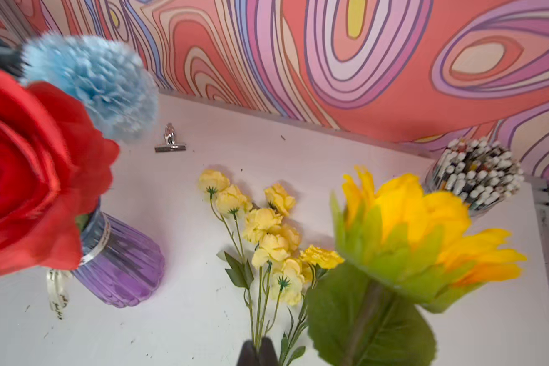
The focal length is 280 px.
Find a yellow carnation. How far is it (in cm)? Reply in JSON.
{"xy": [278, 197], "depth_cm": 47.6}
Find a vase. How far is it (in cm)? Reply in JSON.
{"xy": [120, 270], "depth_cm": 36.3}
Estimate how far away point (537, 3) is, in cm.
35.7
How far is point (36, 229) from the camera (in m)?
0.106
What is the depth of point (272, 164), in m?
0.560
